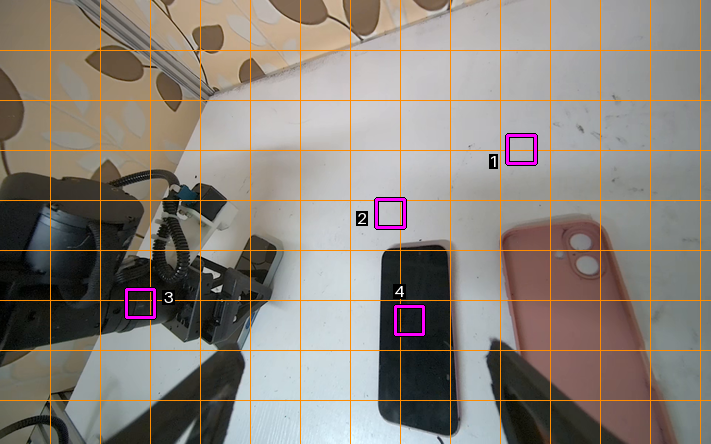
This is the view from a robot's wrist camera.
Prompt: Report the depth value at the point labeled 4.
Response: 23.9 centimeters

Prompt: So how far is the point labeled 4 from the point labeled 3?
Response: 25.6 centimeters

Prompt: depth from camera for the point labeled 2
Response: 29.8 centimeters

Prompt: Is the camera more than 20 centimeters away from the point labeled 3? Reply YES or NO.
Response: YES

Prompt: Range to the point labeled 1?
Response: 25.3 centimeters

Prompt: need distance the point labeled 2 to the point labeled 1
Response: 14.9 centimeters

